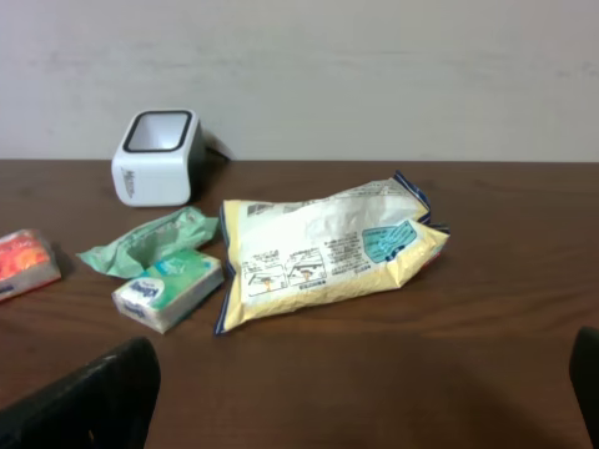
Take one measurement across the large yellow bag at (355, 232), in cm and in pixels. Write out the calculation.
Physical size ≈ 17.9 cm
Endpoints: (229, 265), (429, 214)
Size in the image = sqrt((429 - 229)^2 + (265 - 214)^2) = 206 px
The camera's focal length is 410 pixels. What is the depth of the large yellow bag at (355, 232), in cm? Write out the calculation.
Depth = focal length * physical size / size in the image = 410 * 17.9 / 206 = 35.6 cm
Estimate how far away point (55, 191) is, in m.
0.524
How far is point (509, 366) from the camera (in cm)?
28.7
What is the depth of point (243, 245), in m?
0.332
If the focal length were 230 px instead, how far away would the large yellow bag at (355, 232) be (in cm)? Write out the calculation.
Depth = focal length * physical size / size in the image = 230 * 17.9 / 206 = 20.0 cm
